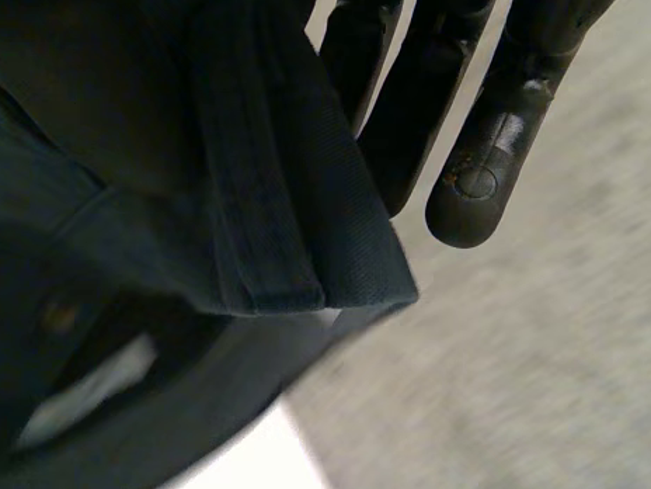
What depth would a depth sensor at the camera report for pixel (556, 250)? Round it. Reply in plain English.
I'd estimate 0.56 meters.

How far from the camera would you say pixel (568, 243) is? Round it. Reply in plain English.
Approximately 0.56 meters.

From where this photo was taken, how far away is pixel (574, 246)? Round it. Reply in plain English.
Roughly 0.55 meters.

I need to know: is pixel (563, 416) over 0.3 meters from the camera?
yes

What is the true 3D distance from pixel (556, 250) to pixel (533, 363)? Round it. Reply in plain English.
Just about 0.11 meters.

